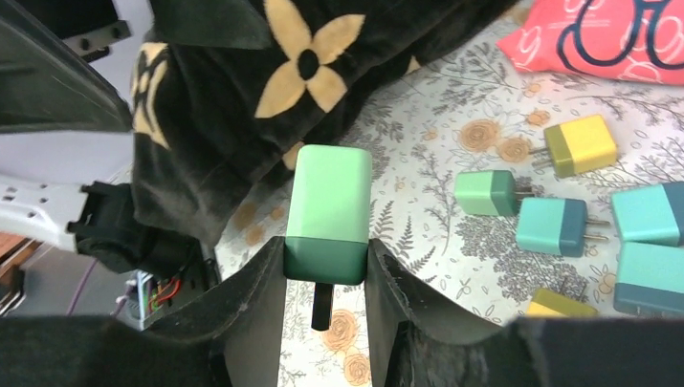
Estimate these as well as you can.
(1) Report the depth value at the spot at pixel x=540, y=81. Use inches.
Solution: 16.4 in
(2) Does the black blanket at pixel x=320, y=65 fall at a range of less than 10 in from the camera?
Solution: no
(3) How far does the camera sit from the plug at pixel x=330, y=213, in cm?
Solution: 13.2 cm
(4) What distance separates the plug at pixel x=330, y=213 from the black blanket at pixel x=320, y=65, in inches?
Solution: 12.8 in
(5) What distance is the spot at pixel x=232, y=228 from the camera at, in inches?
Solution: 21.1 in
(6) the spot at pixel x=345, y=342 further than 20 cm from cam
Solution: yes
